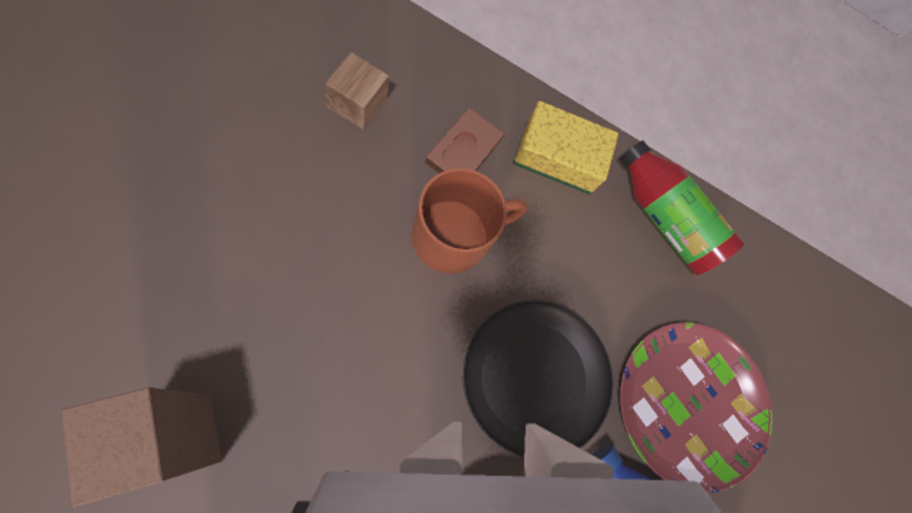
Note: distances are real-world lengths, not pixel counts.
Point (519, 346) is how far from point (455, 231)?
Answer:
Around 12.7 centimetres
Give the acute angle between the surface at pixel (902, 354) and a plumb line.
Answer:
Around 90 degrees
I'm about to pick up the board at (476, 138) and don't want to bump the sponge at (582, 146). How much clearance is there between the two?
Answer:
Around 1.9 centimetres
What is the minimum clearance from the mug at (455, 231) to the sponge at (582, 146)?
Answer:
Around 6.0 centimetres
